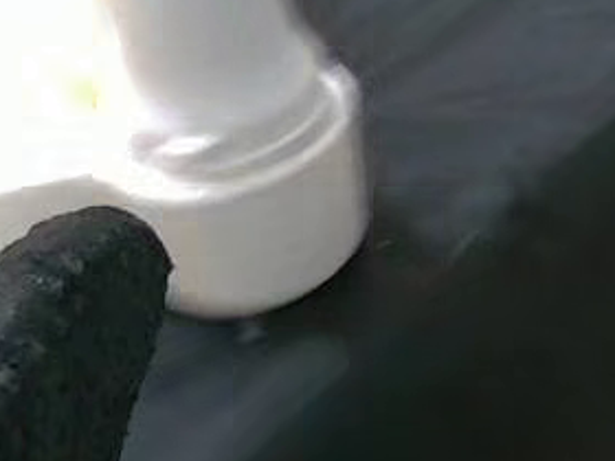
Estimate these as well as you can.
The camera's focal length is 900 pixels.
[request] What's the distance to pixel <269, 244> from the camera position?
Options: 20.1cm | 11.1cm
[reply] 20.1cm
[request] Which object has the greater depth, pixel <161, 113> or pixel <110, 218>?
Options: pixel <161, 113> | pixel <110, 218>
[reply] pixel <161, 113>
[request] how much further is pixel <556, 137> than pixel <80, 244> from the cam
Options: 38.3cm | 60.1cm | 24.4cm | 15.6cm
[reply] 15.6cm
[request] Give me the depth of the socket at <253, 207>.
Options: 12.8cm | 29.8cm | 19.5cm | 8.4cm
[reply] 19.5cm
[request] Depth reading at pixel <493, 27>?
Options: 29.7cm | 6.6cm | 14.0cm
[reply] 29.7cm
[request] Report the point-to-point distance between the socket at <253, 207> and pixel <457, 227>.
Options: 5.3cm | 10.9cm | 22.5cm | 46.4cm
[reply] 5.3cm
